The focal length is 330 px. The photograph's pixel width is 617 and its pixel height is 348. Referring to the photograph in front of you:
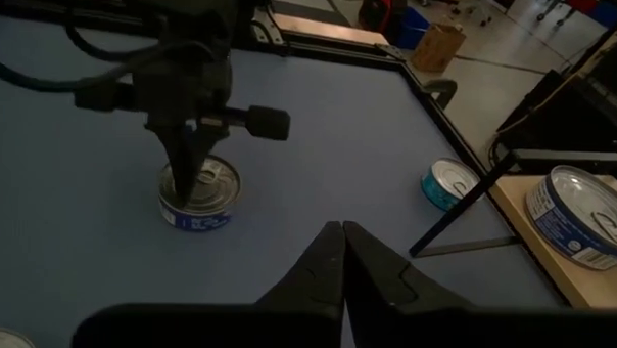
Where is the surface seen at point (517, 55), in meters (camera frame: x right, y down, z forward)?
(2.431, -1.373, 3.870)

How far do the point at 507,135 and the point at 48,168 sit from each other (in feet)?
8.583

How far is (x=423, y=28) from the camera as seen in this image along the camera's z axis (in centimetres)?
292.4

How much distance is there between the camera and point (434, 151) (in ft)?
1.884

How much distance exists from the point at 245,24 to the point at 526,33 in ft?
17.185

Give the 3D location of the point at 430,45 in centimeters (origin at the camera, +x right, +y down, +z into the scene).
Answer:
(101.6, -106.7, 277.9)

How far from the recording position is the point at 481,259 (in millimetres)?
437

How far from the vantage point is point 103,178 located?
0.352 metres

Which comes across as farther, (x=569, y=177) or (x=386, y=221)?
(x=386, y=221)

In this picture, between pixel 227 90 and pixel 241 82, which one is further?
pixel 241 82

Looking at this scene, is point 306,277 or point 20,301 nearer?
point 306,277

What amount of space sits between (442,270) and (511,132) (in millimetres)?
2317

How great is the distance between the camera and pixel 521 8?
4.797m

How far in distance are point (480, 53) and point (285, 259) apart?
392.9 cm

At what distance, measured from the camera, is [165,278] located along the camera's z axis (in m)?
0.304

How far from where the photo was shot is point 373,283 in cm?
6.7

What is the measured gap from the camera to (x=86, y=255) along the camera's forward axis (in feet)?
0.970
